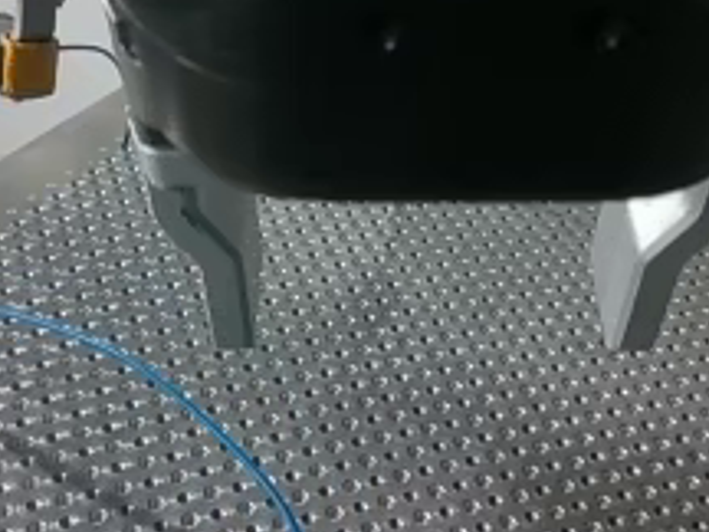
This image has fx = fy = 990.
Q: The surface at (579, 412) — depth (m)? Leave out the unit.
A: 0.585
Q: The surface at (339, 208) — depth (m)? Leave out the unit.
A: 0.728
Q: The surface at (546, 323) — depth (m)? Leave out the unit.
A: 0.647
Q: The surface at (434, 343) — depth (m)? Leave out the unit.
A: 0.622
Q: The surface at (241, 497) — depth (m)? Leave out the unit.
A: 0.509
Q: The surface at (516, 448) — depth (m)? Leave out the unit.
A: 0.557
